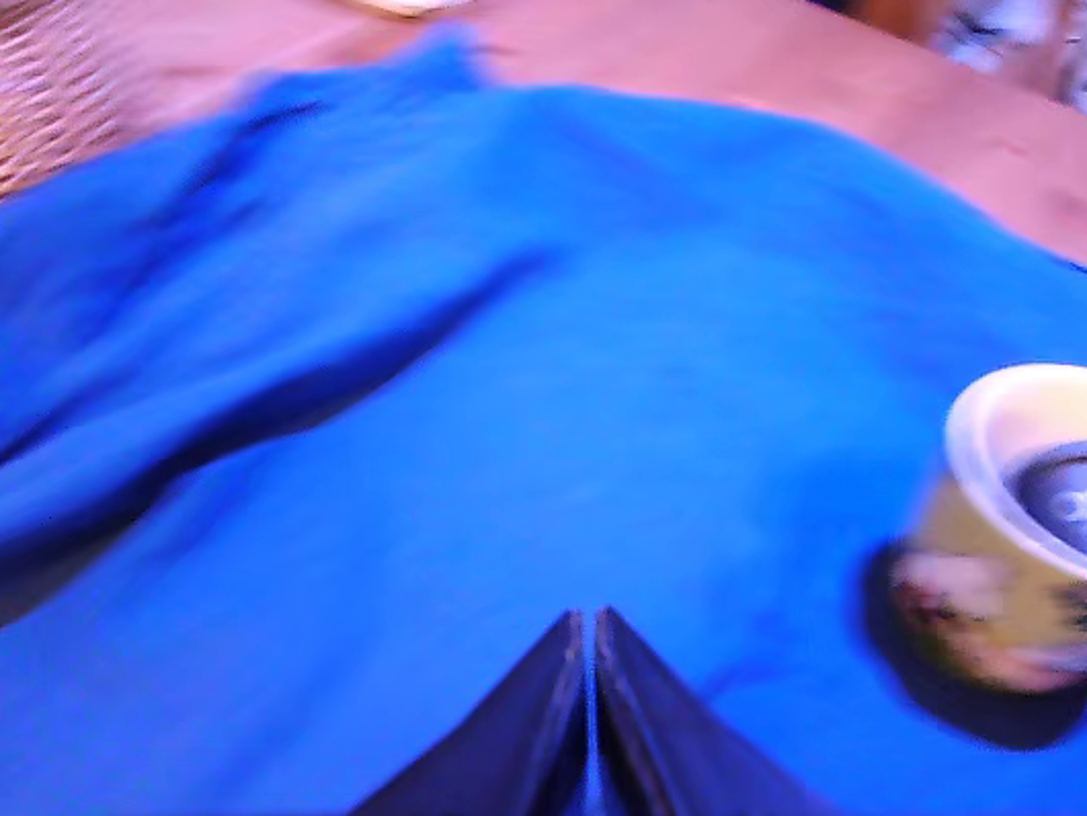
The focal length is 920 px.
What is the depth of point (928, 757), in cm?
28.9
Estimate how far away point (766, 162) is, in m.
0.438
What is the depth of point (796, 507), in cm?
34.0
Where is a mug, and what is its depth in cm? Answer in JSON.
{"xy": [1005, 601], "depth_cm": 27.2}
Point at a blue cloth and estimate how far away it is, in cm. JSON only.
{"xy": [405, 359], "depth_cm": 36.9}
